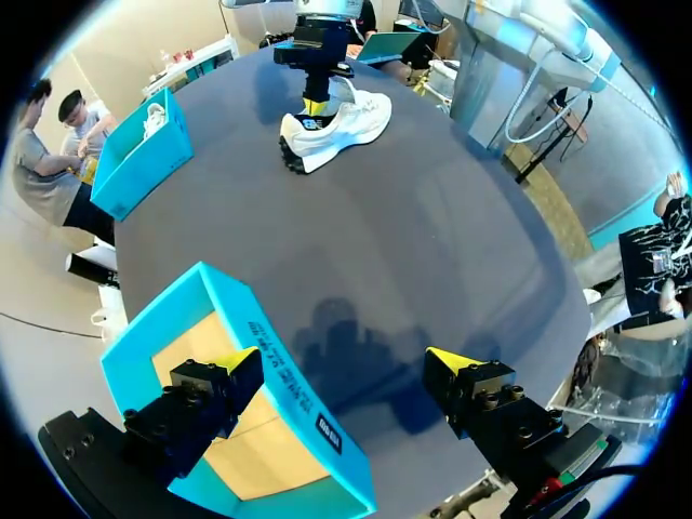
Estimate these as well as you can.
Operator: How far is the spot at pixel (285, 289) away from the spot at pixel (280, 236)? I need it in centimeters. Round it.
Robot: I get 10 cm.
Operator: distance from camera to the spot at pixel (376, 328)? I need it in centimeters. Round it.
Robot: 35 cm from the camera.
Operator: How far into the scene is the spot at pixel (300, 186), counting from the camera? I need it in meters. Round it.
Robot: 0.42 m.
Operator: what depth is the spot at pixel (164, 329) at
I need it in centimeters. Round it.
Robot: About 27 cm.
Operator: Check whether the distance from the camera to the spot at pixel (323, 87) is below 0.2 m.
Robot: No.
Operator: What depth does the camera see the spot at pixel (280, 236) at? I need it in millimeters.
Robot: The depth is 391 mm.
